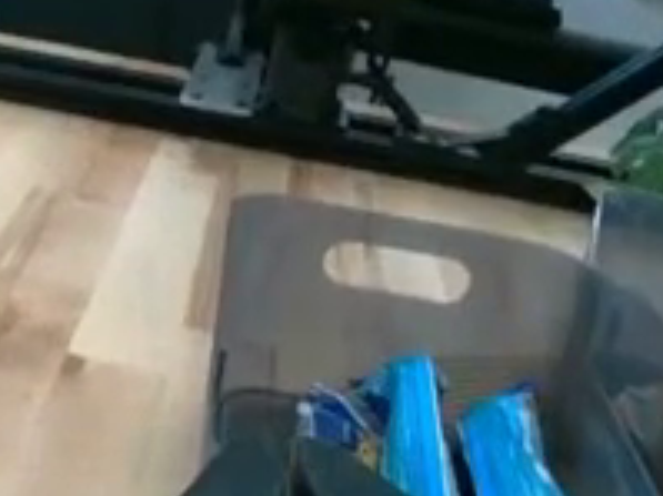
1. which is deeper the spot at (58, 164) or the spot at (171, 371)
the spot at (58, 164)
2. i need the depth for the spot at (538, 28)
71.1 centimeters
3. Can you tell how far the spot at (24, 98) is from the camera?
67.5 centimeters
